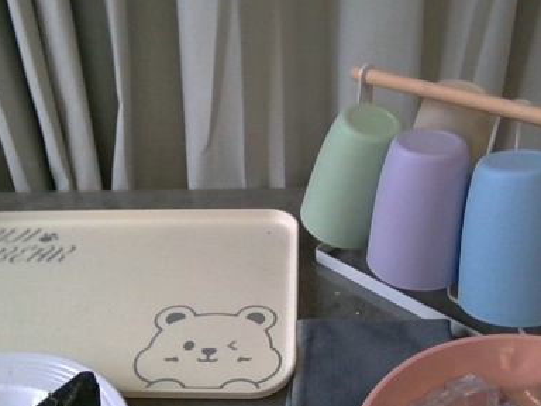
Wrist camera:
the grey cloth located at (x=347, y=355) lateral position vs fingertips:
3.7 cm to the right
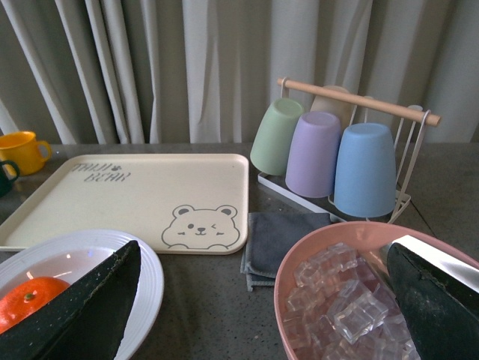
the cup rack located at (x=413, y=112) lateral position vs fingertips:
20.8 cm to the right
